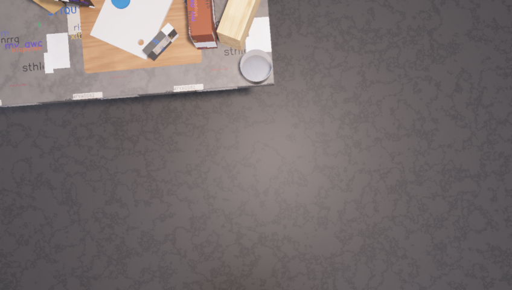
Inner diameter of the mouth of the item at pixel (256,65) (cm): 8.2
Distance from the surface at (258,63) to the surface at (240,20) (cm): 13.0
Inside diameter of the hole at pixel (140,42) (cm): 1.8
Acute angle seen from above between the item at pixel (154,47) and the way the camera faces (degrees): 44
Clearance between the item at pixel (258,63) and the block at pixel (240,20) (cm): 2.3
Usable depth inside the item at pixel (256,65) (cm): 4.4
